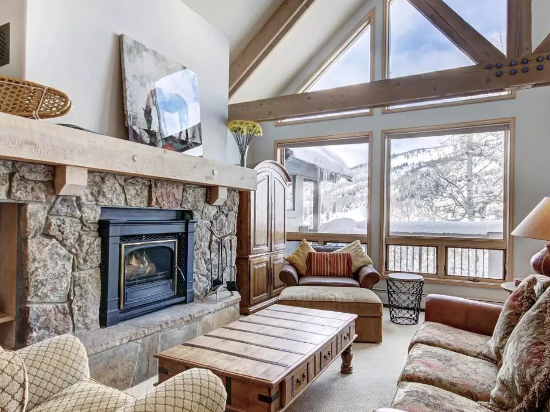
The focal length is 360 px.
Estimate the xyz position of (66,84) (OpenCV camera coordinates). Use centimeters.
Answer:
(-138, -81, 243)

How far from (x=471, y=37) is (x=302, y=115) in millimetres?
1796

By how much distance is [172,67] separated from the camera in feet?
10.7

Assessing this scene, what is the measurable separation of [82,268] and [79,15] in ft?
5.67

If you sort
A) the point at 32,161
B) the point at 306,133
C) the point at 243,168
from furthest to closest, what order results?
the point at 306,133
the point at 243,168
the point at 32,161

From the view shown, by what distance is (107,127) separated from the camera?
2713 mm

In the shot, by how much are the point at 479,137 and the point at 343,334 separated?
11.4 ft

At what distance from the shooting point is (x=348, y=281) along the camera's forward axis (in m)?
4.11

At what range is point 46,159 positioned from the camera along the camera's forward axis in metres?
2.04

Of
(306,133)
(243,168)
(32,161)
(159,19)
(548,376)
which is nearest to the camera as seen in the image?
(548,376)

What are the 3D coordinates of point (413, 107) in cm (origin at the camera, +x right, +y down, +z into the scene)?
(188, -133, 489)

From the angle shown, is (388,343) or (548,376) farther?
(388,343)

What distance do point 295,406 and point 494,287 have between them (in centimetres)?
340

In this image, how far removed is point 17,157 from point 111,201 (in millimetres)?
754

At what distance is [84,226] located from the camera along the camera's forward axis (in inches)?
97.6

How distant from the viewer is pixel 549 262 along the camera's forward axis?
257 centimetres

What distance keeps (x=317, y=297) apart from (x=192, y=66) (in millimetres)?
2580

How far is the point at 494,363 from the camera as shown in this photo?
6.53ft

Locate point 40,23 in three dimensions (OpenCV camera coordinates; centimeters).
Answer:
(-145, -113, 226)

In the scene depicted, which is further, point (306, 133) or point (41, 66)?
point (306, 133)

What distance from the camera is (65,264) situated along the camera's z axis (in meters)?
2.34

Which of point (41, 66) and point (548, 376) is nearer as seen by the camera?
point (548, 376)

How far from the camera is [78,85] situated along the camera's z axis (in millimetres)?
2499
